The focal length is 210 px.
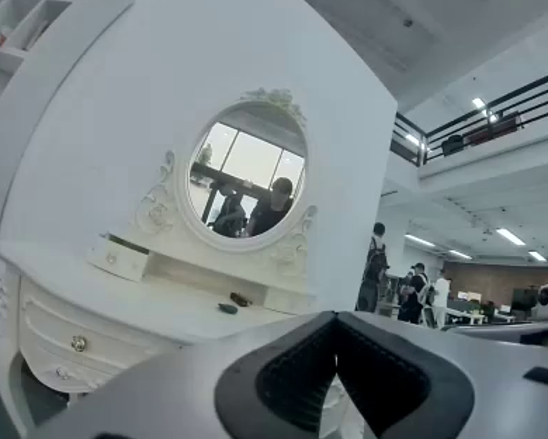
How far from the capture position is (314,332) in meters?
0.084

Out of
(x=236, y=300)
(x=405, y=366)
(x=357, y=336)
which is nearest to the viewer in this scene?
(x=405, y=366)

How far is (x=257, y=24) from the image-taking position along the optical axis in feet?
2.907

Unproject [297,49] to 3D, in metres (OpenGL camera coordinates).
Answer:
(0.071, 0.878, -0.929)

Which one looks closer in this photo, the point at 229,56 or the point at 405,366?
the point at 405,366

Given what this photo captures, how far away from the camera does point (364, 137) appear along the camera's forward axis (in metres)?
0.987

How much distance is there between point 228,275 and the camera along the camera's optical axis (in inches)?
29.81

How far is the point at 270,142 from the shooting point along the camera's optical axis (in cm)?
88.5

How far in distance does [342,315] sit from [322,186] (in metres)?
0.832

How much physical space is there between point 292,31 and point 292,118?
58.0 centimetres

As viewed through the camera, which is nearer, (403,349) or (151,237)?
(403,349)

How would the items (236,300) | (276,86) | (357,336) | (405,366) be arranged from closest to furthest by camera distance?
(405,366) → (357,336) → (236,300) → (276,86)

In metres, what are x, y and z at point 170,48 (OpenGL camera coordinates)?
(-0.502, 0.730, -0.789)

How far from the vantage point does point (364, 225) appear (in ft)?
3.084

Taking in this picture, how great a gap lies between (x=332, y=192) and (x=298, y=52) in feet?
2.490

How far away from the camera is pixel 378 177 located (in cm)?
99.3

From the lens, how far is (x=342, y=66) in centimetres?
100.0

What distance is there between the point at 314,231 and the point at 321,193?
167 mm

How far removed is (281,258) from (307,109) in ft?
2.210

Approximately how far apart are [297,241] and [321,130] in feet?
1.701

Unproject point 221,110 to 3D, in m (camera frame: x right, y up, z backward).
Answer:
(-0.228, 0.431, -0.821)

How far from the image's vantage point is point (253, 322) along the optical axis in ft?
1.725

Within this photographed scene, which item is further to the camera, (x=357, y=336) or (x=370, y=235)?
(x=370, y=235)
